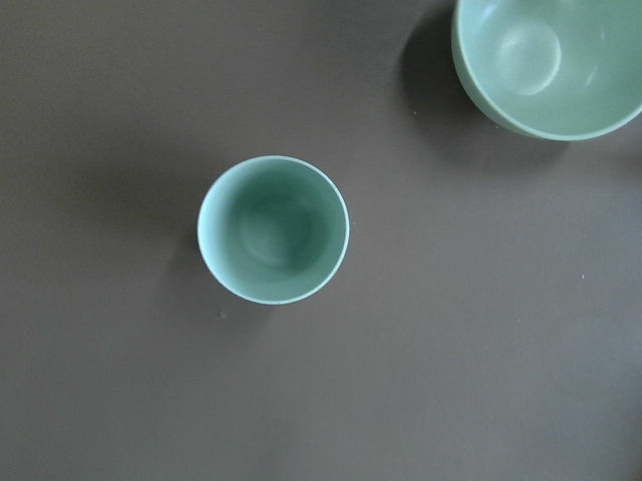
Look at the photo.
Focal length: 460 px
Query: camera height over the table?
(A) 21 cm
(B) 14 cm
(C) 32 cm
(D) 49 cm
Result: C
